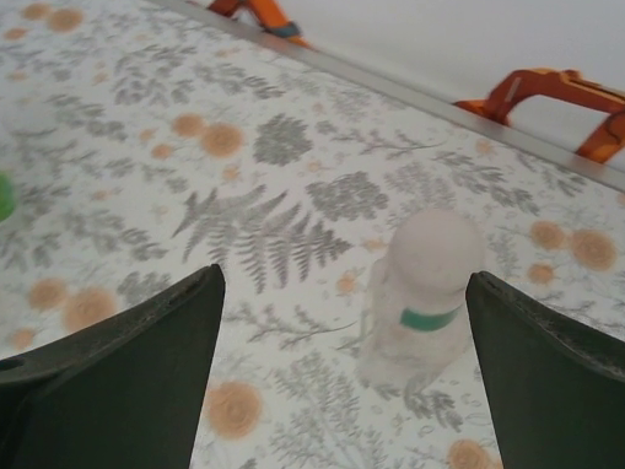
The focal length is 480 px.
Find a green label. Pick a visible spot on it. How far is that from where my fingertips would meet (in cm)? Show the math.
Where the fingertips would meet: pixel (344, 280), depth ≈ 14.9 cm
Green label: pixel (425, 323), depth ≈ 22.8 cm
Forward = object depth − fingertip depth = 22.8 − 14.9 = 7.9 cm
Right of the fingertips ≈ 3.7 cm
Down from the fingertips ≈ 3.1 cm
Straight-line distance = √(forward² + right² + down²) = √(7.9² + 3.7² + 3.1²) = 9.3 cm
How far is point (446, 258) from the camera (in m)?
0.198
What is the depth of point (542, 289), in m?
0.407
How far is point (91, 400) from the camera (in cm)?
7.4
